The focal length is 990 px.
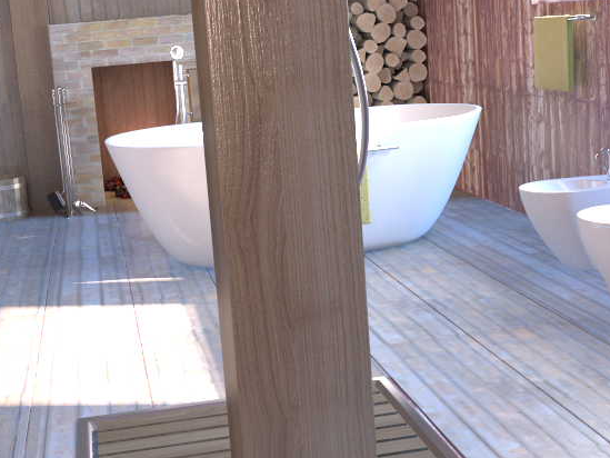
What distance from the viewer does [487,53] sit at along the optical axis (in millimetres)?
5920

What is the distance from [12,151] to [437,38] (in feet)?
10.1

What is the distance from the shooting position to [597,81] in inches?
184

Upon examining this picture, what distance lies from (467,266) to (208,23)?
3.09 meters

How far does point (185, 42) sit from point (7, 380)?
386 cm

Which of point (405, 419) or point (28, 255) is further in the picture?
point (28, 255)

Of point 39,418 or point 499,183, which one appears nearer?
point 39,418

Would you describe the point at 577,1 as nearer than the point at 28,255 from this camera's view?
Yes

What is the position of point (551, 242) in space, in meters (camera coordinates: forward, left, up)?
(4.40, -1.08, -0.06)

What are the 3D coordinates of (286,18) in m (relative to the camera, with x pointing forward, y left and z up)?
(1.73, 0.03, 0.37)

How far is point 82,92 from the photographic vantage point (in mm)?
6756

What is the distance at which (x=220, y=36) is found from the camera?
1713 mm

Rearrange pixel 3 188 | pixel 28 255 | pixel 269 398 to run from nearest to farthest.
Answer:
pixel 269 398 < pixel 28 255 < pixel 3 188

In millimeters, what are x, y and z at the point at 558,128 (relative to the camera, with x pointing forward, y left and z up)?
(5126, -1295, 518)

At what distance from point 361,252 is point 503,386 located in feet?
4.82

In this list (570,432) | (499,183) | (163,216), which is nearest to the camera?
(570,432)

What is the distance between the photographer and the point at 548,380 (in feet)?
10.4

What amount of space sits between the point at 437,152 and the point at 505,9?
1217 millimetres

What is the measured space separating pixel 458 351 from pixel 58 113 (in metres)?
4.15

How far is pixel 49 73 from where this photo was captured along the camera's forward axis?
22.3 feet

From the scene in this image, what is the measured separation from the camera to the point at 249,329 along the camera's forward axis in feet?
5.99

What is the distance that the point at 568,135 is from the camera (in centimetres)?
503

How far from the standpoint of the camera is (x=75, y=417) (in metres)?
3.10
